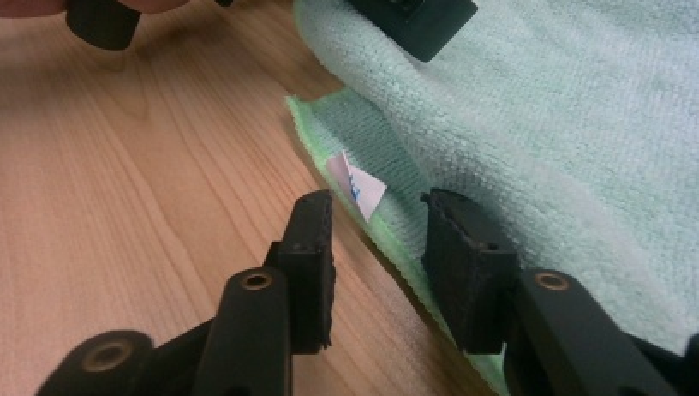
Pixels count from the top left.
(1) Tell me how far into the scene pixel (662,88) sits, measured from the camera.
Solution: The estimated depth of pixel (662,88) from the camera is 13.3 cm.
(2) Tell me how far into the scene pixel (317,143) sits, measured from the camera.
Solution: The estimated depth of pixel (317,143) from the camera is 13.8 cm.
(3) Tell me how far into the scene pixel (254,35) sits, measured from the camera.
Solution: The estimated depth of pixel (254,35) from the camera is 18.1 cm.
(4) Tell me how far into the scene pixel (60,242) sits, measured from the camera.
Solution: The estimated depth of pixel (60,242) from the camera is 13.0 cm.
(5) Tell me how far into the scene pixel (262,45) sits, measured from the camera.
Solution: The estimated depth of pixel (262,45) from the camera is 17.6 cm.
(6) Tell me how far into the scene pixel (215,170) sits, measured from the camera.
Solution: The estimated depth of pixel (215,170) from the camera is 13.9 cm.
